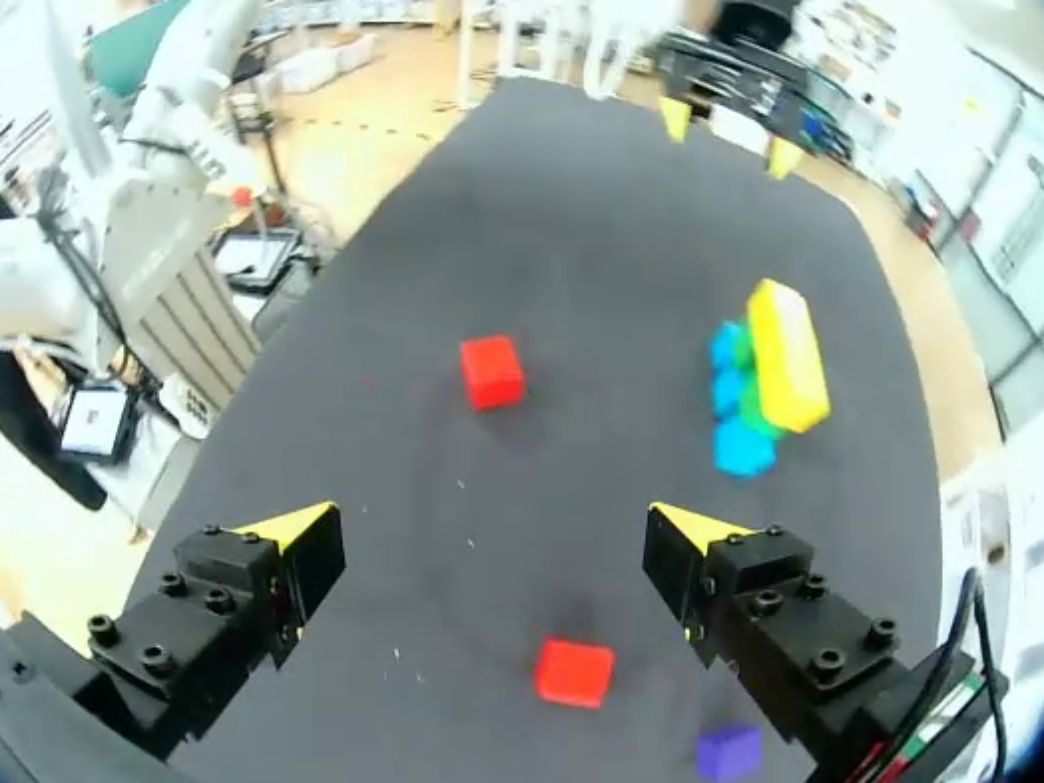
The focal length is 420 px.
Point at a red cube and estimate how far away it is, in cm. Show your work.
Position in the image: (489, 361)
Edges: (485, 337), (499, 405)
Apparent size = sqrt((499 - 485)^2 + (405 - 337)^2) = 69 px
True size: about 4.4 cm
Depth = focal length * true size / apparent size = 420 * 4.4 / 69 = 26.8 cm
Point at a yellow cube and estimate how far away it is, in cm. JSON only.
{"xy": [785, 347], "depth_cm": 21.4}
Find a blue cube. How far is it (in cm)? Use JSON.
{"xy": [742, 451], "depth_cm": 24.5}
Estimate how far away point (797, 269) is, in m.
0.403
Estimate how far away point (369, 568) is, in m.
0.205
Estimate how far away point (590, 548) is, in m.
0.225
